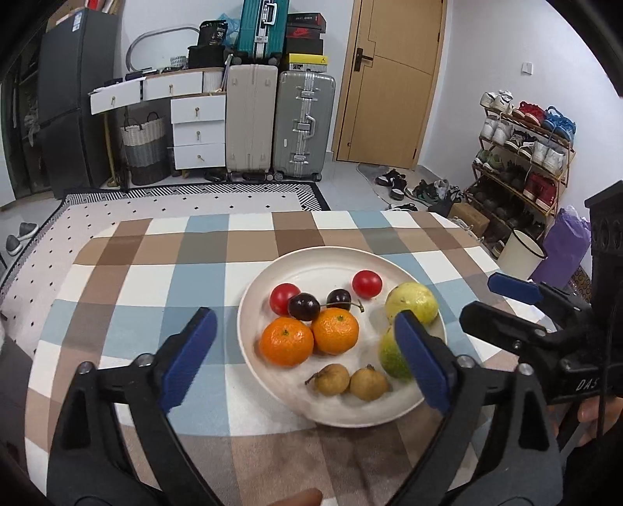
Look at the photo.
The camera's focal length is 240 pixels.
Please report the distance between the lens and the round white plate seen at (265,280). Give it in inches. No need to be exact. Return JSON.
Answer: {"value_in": 9}
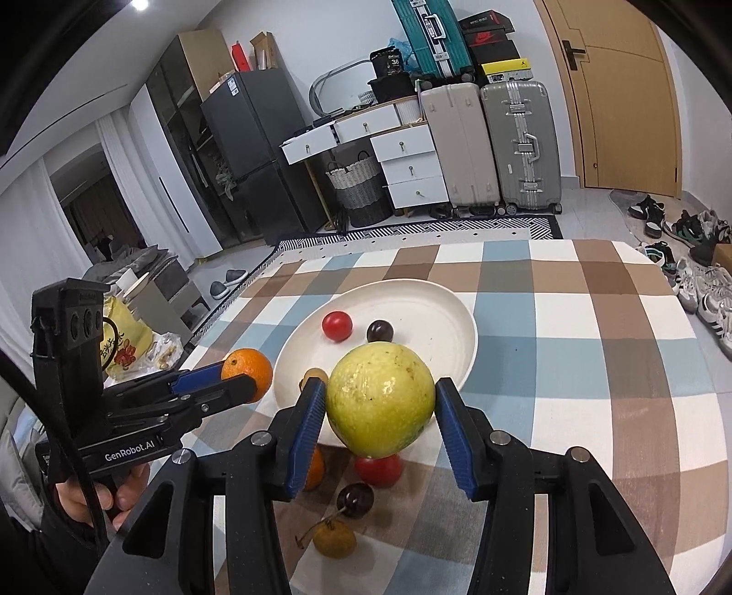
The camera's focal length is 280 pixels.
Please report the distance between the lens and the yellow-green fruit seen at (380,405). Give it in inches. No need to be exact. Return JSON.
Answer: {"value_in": 4}
